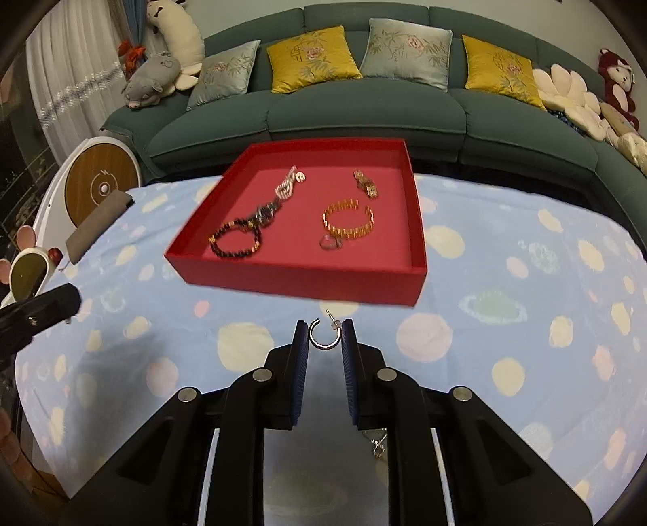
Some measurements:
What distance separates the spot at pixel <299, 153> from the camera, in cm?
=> Depth: 35.6 cm.
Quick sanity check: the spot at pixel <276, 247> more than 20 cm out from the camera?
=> Yes.
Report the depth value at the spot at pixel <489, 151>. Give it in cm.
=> About 65.3 cm from the camera.
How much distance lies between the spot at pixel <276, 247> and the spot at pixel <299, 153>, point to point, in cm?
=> Straight line: 17.5 cm.
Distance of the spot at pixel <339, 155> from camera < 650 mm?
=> Yes.
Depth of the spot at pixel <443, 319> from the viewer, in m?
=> Somewhere near 0.189 m.
